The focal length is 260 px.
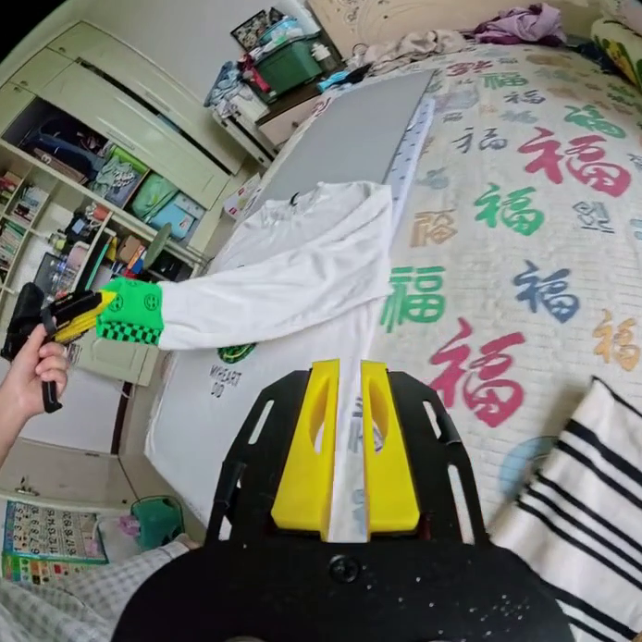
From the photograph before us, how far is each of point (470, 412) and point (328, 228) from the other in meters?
0.51

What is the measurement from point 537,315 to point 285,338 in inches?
18.10

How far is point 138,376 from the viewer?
2.37m

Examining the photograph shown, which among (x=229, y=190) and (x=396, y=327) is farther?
(x=229, y=190)

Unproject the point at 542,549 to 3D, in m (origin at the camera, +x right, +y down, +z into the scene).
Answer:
(0.258, 0.256, 0.150)

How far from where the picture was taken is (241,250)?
33.20 inches

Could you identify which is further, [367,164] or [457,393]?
[367,164]

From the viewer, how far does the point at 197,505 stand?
1.602 feet

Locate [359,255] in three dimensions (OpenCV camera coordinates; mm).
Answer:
(77, -137, 535)

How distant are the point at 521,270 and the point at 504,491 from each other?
12.90 inches

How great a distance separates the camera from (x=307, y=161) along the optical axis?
3.007 ft

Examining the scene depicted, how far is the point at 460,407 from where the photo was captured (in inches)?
12.11

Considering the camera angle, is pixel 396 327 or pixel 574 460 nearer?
pixel 574 460

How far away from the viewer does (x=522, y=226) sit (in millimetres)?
361

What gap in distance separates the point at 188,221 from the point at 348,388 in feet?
10.08

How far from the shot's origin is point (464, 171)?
1.598 feet

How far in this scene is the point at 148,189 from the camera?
234.3 centimetres
